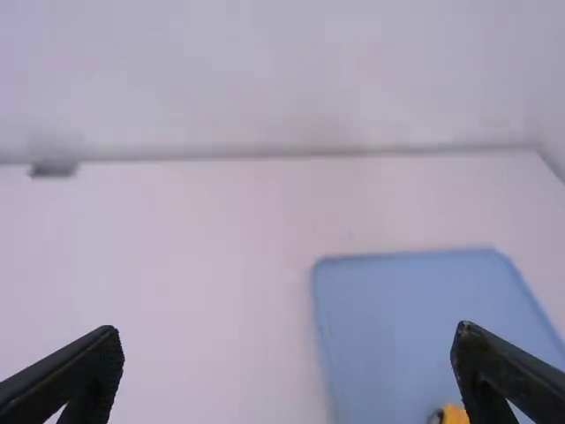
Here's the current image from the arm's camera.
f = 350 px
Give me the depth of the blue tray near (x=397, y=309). It's about 39.8 cm away.
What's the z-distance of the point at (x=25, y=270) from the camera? The point at (x=25, y=270) sits about 40.3 cm away.
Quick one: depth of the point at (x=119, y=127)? Maybe 50.9 cm.
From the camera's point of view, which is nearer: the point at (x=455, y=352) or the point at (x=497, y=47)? That would be the point at (x=455, y=352).
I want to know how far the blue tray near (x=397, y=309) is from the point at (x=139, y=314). Roughly 29.1 cm.
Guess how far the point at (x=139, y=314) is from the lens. It's roughly 38.0 cm from the lens.
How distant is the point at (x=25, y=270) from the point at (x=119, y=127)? About 23.0 cm, straight-line.
